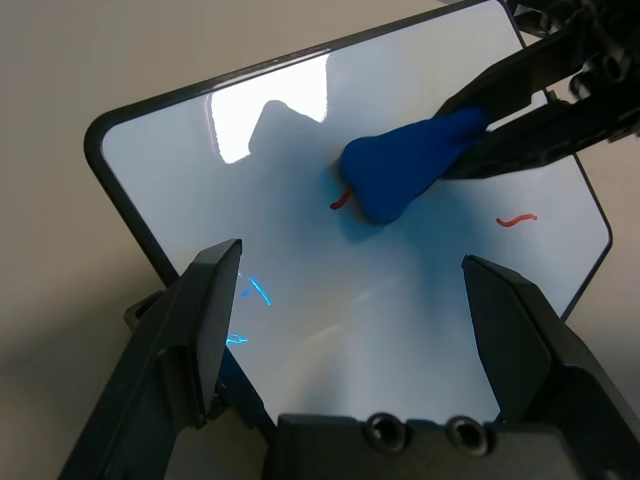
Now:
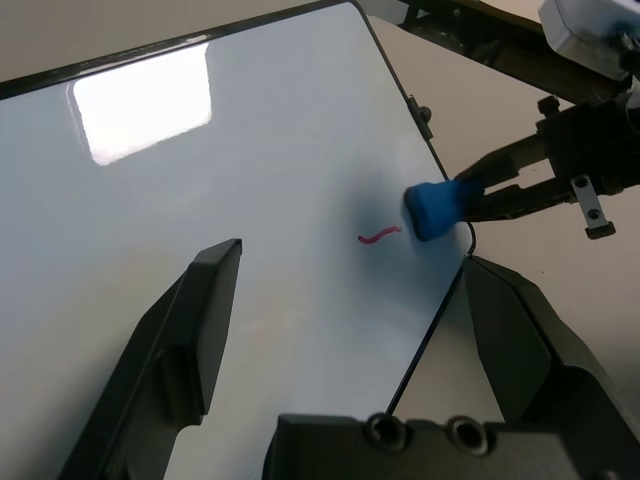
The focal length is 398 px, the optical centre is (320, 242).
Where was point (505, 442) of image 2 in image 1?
on the gripper
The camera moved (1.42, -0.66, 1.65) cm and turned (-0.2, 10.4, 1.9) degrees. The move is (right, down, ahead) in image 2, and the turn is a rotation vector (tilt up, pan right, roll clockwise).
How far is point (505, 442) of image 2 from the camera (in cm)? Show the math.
In image 1: it moves with the camera, so can't triangulate
Estimated depth ≈ 5.9 cm
